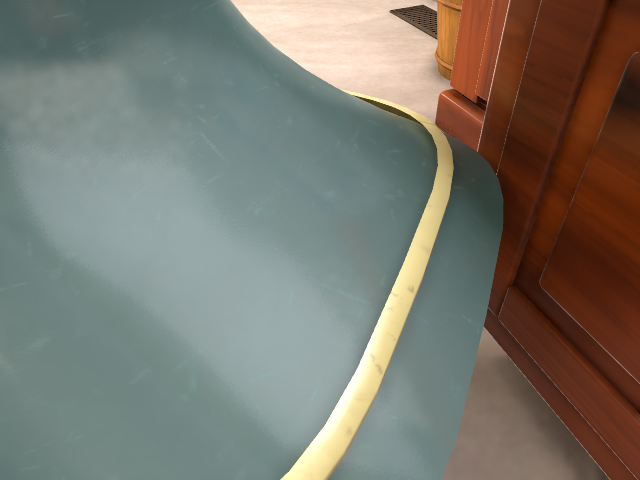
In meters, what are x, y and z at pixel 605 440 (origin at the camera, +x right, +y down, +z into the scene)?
(0.181, 0.127, 0.297)

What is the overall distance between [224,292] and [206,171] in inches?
2.50

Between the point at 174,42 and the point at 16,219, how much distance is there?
124mm

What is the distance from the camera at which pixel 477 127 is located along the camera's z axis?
0.724 meters

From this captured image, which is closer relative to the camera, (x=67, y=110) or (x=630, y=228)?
(x=67, y=110)

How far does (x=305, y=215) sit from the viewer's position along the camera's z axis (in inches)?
9.17

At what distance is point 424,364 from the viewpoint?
197 millimetres

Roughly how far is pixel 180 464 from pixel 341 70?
1004mm

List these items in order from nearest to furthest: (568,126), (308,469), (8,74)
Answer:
(308,469)
(8,74)
(568,126)

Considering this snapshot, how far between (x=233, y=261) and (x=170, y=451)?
0.254ft

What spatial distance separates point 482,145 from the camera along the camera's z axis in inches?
13.33

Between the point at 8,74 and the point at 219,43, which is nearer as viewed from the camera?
the point at 8,74

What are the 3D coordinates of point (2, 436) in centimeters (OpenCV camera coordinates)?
(-10.2, 6.3, 15.0)

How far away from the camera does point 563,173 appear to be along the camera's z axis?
27.5cm

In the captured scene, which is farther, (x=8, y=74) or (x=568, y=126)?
(x=568, y=126)

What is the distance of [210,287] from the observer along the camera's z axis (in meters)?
0.191

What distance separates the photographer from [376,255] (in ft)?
0.757

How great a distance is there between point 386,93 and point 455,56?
8.70 inches

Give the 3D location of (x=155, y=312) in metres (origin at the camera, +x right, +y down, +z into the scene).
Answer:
(-0.062, 0.027, 0.177)

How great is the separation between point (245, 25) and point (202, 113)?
0.305 ft

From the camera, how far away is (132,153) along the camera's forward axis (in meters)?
0.205

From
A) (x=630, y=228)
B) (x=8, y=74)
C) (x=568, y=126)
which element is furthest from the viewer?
(x=568, y=126)

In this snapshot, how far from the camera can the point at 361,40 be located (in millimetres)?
1179
